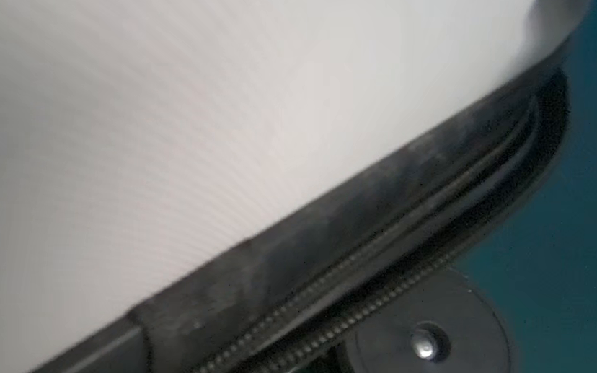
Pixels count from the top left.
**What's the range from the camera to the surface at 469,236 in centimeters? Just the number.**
12.3

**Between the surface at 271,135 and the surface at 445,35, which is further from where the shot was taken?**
surface at 445,35

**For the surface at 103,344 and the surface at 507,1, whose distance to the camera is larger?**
surface at 507,1

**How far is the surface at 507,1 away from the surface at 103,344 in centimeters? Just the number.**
8.9

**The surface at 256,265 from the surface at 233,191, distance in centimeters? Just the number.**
1.4

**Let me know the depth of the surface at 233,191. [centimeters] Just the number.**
7.1

